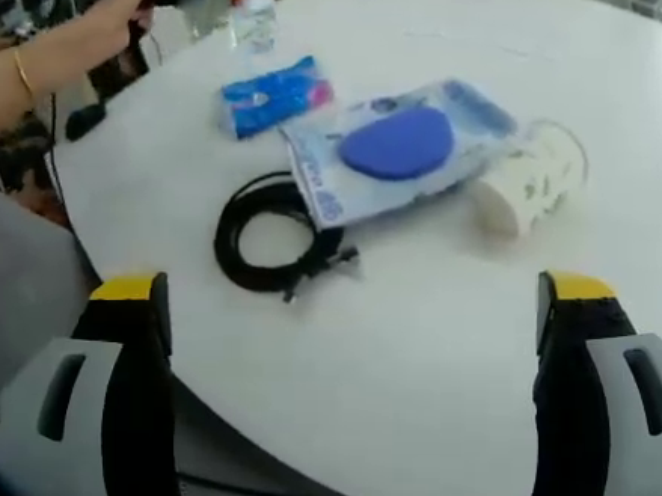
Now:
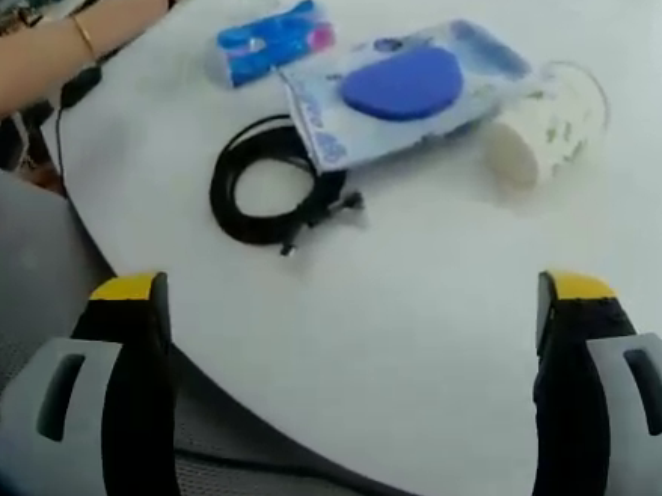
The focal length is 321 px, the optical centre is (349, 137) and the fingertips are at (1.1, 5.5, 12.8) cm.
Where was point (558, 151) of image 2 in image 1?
[537, 205]
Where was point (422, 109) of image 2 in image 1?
[415, 169]
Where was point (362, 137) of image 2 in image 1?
[359, 196]
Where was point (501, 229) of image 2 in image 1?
[486, 279]
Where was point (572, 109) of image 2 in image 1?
[551, 166]
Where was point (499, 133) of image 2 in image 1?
[483, 192]
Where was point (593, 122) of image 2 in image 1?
[573, 176]
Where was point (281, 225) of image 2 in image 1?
[283, 275]
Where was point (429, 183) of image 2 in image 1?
[421, 237]
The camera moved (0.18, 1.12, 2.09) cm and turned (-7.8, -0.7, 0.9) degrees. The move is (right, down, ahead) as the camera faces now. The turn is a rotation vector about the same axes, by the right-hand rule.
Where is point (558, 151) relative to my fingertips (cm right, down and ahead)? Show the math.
Same point in image 1: (537, 205)
Lens distortion: too large to triangulate
Estimated depth: about 17.1 cm
Right of the camera: about 13.1 cm
Down from the camera: about 0.8 cm
From the fingertips = (right, down, depth) - fingertips = (13.1, 0.8, 17.1) - (1.1, 5.5, 12.8) = (12.0, -4.7, 4.3) cm
Between the fingers? no
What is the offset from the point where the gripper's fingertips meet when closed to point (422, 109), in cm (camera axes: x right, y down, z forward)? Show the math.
Same point in image 1: (415, 169)
Lens distortion: too large to triangulate
Estimated depth: about 23.5 cm
Right of the camera: about 5.5 cm
Down from the camera: about -2.1 cm
From the fingertips = (right, down, depth) - fingertips = (5.5, -2.1, 23.5) - (1.1, 5.5, 12.8) = (4.4, -7.6, 10.7) cm
Between the fingers? no
